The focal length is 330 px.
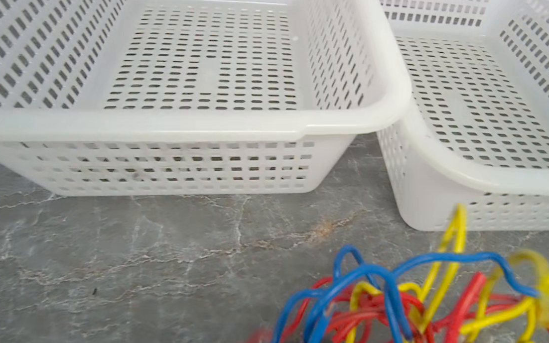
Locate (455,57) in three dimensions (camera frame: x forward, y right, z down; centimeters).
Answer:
(38.8, 21.7, -12.7)

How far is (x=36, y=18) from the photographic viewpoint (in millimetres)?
261

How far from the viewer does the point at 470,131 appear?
31.1cm

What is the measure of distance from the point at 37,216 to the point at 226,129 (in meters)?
0.176

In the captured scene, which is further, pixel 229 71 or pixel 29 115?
pixel 229 71

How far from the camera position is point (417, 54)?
1.274 ft

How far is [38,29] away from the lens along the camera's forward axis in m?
0.263

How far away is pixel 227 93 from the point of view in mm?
320

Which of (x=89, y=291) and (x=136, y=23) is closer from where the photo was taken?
(x=89, y=291)

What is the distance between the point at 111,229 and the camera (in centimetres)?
23.9

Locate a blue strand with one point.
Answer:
[336, 290]

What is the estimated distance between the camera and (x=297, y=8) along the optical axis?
412 mm

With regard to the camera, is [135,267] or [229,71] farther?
[229,71]

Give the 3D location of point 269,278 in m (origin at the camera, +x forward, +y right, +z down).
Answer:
(0.223, -0.003, 0.066)

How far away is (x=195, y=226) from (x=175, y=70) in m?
0.165

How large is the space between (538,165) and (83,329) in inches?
14.59

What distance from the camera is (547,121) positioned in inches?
12.83

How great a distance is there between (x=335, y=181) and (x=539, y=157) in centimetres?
19.8
